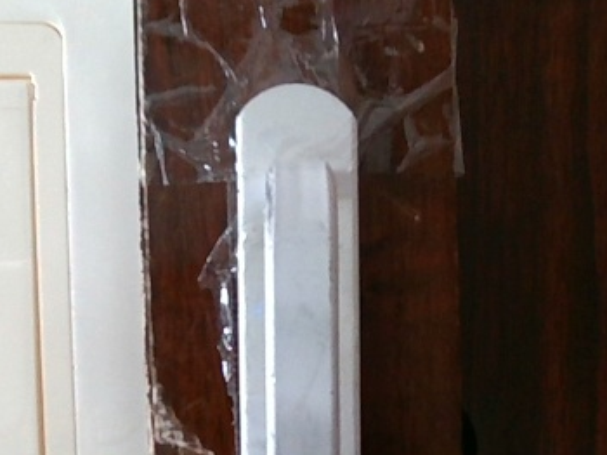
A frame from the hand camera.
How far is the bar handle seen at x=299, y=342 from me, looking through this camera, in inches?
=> 5.1 inches from the camera.
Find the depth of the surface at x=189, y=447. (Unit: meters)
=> About 0.174 meters.
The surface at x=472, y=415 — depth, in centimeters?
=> Estimated at 23.0 centimeters.
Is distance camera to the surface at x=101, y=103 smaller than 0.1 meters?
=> nope
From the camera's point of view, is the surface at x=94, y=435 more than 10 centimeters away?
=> yep
